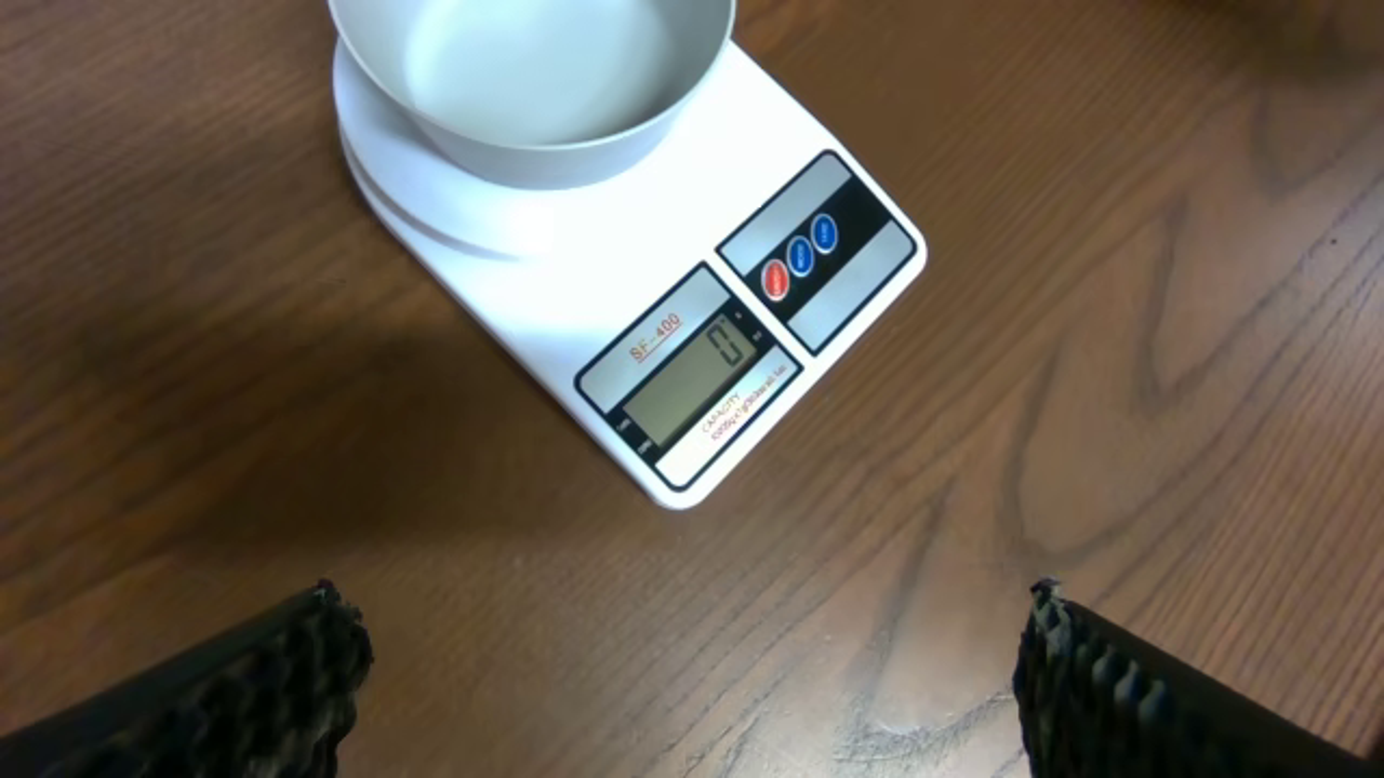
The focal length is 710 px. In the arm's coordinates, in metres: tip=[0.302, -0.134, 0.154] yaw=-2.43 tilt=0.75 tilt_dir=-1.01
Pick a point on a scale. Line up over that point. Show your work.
Scale: pixel (714, 355)
Where the gripper would land: (632, 609)
Gap right in the image ~ 0.026 m
Gap up in the image ~ 0.088 m
Image right, in the arm's axes = (cos(yaw), sin(yaw)) = (cos(-2.43), sin(-2.43)) = (-0.757, -0.653)
Image up, in the arm's axes = (-sin(yaw), cos(yaw)) = (0.653, -0.757)
Move = gap right * image right + gap up * image up = 0.026 * (-0.757, -0.653) + 0.088 * (0.653, -0.757) = (0.038, -0.084) m
Target = tip + move = (0.302, -0.134) + (0.038, -0.084) = (0.340, -0.218) m
Distance to move = sqrt(0.038**2 + (-0.084)**2) = 0.092 m
Lined up before moving (within 0.02 m)? 0.092 >= 0.02, so no
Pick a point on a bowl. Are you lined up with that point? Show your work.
Bowl: pixel (530, 78)
Where the gripper would land: (632, 609)
Gap right in the image ~ -0.044 m
Gap up in the image ~ 0.180 m
Image right, in the arm's axes = (cos(yaw), sin(yaw)) = (cos(-2.43), sin(-2.43)) = (-0.757, -0.653)
Image up, in the arm's axes = (-sin(yaw), cos(yaw)) = (0.653, -0.757)
Move = gap right * image right + gap up * image up = -0.044 * (-0.757, -0.653) + 0.180 * (0.653, -0.757) = (0.151, -0.108) m
Target = tip + move = (0.302, -0.134) + (0.151, -0.108) = (0.453, -0.242) m
Distance to move = sqrt(0.151**2 + (-0.108)**2) = 0.186 m
Lined up (within 0.02 m)? 0.186 >= 0.02, so no
